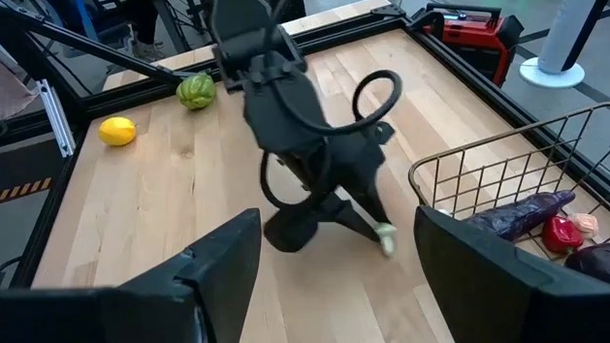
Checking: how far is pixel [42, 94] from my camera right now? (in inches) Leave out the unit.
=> 23.6
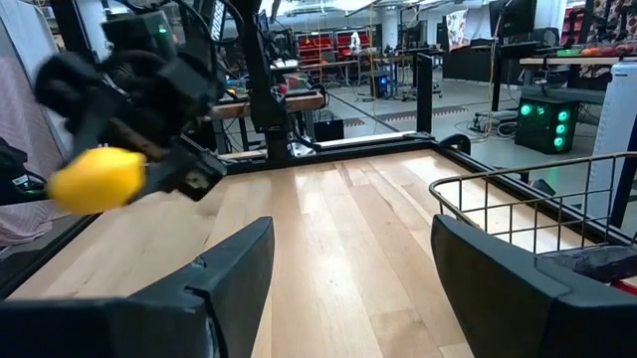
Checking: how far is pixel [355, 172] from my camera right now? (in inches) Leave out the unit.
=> 26.9
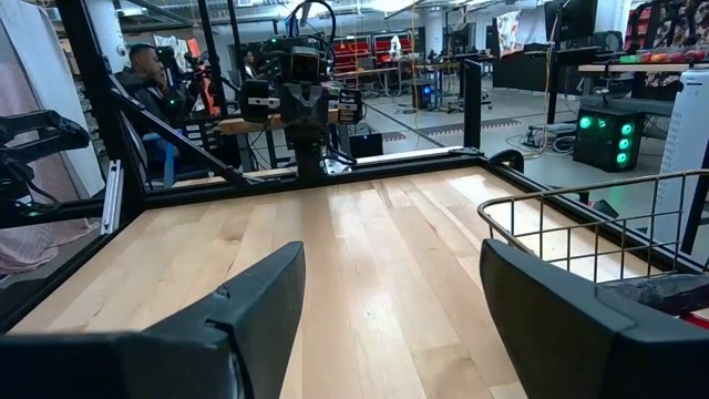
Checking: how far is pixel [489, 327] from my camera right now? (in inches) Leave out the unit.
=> 13.0
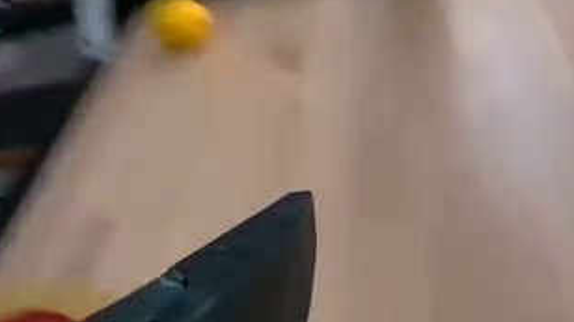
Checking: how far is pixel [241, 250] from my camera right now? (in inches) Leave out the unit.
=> 3.4
